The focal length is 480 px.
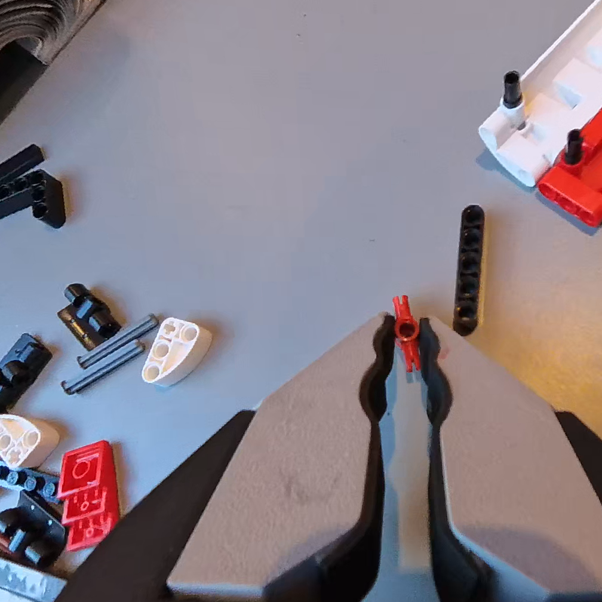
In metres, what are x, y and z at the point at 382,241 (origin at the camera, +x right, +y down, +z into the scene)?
(0.030, -0.019, 0.167)

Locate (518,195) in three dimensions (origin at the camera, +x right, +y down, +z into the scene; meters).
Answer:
(0.072, -0.034, 0.153)

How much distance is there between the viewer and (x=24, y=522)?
179mm

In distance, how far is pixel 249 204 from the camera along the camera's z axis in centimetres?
19.4

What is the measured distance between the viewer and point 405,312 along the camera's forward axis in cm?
14.3

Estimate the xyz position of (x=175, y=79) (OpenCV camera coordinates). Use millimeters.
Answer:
(-47, -89, 232)

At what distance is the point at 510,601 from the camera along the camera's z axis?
56 mm

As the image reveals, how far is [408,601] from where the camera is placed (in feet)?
0.404

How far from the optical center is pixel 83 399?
192mm

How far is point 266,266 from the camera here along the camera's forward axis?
0.182m

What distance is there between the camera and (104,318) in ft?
0.634

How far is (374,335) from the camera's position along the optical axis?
0.117m
